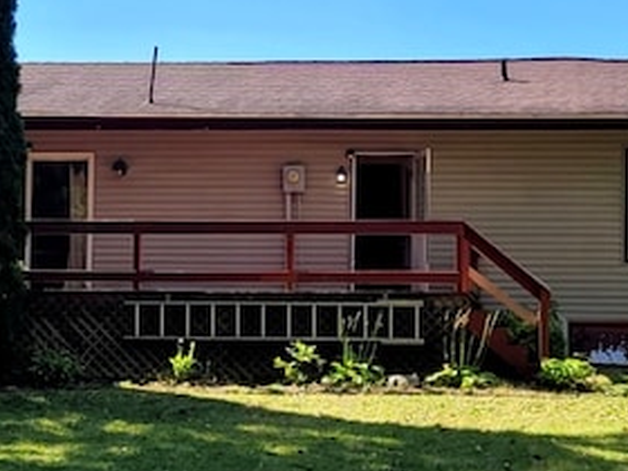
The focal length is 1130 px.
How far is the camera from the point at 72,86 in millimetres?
15401

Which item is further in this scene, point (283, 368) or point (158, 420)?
point (283, 368)

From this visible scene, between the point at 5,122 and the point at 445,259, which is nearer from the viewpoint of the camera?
the point at 5,122

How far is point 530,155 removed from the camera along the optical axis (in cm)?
1383

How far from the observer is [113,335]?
1106 cm

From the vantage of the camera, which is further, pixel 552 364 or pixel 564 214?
pixel 564 214

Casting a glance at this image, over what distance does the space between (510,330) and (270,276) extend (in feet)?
7.93

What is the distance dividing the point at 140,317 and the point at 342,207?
12.2 ft

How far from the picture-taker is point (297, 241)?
14.0 m

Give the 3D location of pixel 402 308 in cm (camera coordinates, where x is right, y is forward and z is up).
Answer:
(86, 1097, -71)

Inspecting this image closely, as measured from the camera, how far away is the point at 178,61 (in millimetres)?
16679

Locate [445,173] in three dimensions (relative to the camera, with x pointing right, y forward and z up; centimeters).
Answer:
(160, 1389, 75)

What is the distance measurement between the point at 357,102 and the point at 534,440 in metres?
7.43

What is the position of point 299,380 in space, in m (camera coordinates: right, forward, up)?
(-0.14, 10.53, -1.35)

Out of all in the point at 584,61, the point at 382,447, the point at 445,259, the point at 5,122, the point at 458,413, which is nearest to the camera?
the point at 382,447

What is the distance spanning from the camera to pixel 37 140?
14260 millimetres

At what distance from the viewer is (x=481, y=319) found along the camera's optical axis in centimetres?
1102

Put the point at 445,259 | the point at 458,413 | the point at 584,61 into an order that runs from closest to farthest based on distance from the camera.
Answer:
1. the point at 458,413
2. the point at 445,259
3. the point at 584,61

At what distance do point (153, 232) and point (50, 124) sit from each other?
3064 millimetres

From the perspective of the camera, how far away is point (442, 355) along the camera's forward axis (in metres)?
10.9

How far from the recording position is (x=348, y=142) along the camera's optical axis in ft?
46.0

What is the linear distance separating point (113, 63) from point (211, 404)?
29.5ft

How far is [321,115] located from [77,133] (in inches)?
124
